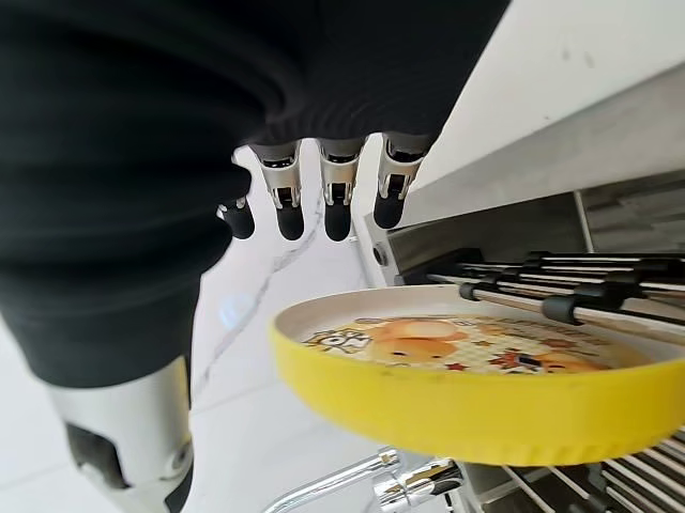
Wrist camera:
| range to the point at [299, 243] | 51.8 cm |
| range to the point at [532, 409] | 9.2 cm |
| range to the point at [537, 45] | 13.1 cm |
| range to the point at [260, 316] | 53.5 cm |
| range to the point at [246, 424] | 56.8 cm |
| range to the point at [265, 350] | 54.6 cm |
